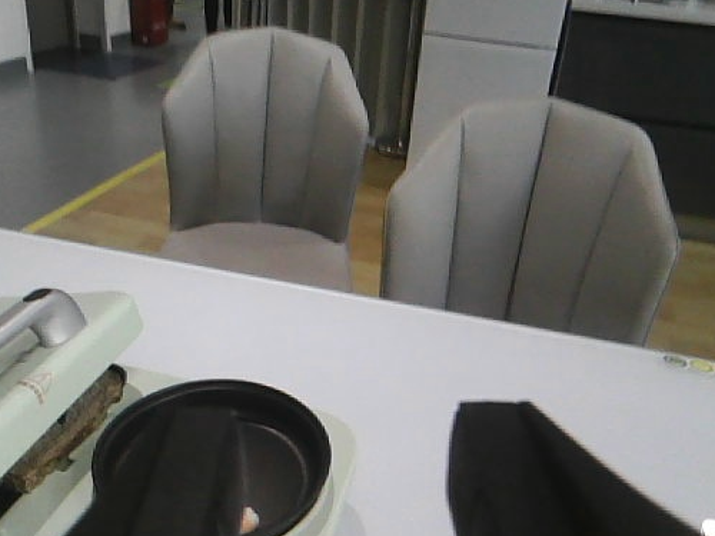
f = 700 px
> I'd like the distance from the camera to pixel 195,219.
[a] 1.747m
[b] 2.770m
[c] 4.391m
[a]
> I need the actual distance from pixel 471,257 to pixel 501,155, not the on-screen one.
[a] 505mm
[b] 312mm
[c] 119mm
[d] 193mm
[d]
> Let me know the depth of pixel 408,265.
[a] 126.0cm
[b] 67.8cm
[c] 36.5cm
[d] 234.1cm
[a]
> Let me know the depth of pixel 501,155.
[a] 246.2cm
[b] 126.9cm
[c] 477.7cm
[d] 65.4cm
[b]
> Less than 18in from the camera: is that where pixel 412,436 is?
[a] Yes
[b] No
[b]
